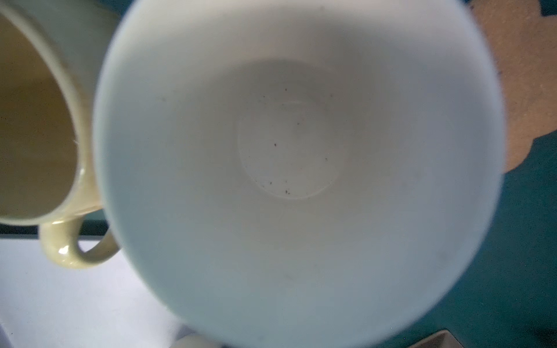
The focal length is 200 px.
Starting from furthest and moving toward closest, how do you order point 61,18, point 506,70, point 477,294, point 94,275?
point 94,275 > point 477,294 > point 506,70 > point 61,18

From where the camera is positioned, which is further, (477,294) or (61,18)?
(477,294)

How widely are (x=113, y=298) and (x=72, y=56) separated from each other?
26.2 cm

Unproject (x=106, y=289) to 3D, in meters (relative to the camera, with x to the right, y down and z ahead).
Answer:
(-0.191, 0.133, 0.216)

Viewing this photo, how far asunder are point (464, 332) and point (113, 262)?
0.37 meters

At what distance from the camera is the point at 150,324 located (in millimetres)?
225

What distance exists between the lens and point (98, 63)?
73mm

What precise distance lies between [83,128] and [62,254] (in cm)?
7.6

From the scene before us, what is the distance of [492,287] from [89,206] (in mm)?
320

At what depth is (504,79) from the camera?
13.3 centimetres

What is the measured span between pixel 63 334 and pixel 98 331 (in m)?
0.05

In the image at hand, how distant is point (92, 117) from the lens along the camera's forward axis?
0.07m

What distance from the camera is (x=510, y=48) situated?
128 millimetres

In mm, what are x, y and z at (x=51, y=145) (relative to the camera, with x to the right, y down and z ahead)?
(-134, -8, 115)

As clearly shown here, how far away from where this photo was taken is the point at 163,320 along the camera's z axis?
0.22 metres

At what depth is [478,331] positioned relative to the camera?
201 mm

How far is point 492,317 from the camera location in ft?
0.64

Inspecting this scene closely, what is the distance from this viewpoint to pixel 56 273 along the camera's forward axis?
0.21m

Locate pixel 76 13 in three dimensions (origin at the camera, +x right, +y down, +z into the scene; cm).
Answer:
(-7.8, -5.2, 7.4)

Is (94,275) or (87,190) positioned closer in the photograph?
(87,190)

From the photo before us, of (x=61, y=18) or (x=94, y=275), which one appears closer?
(x=61, y=18)

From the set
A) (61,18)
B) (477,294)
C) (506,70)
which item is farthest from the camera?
(477,294)

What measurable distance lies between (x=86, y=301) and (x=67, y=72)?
0.28 m
